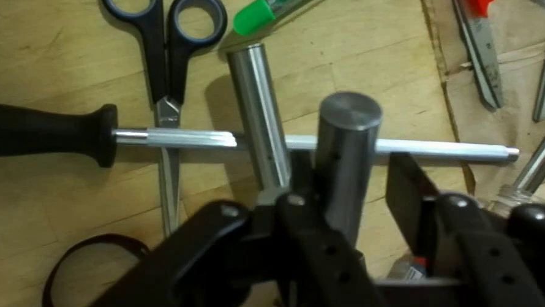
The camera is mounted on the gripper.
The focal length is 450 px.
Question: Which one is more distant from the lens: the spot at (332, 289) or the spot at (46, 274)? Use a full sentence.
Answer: Of the spot at (332, 289) and the spot at (46, 274), the one farther from the camera is the spot at (46, 274).

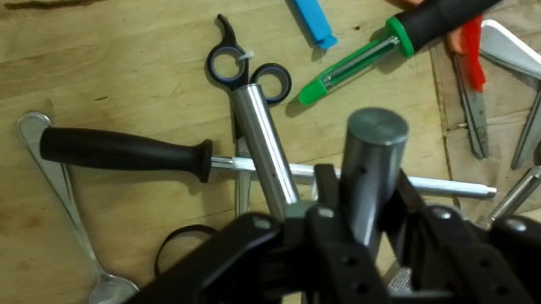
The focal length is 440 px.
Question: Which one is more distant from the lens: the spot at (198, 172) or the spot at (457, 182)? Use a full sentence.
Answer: Of the spot at (198, 172) and the spot at (457, 182), the one farther from the camera is the spot at (457, 182).

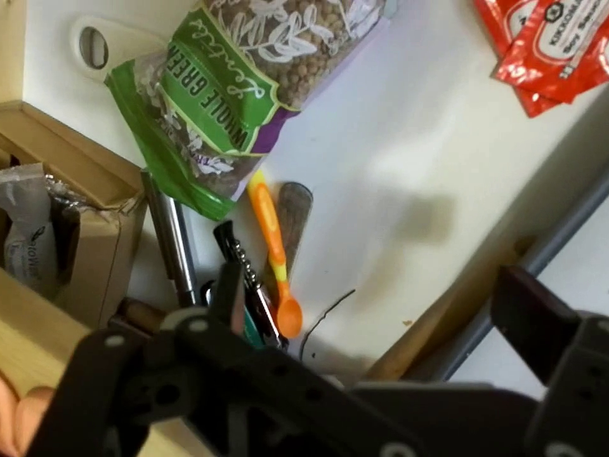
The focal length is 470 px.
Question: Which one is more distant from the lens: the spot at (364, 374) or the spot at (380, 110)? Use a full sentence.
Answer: Of the spot at (364, 374) and the spot at (380, 110), the one farther from the camera is the spot at (364, 374).

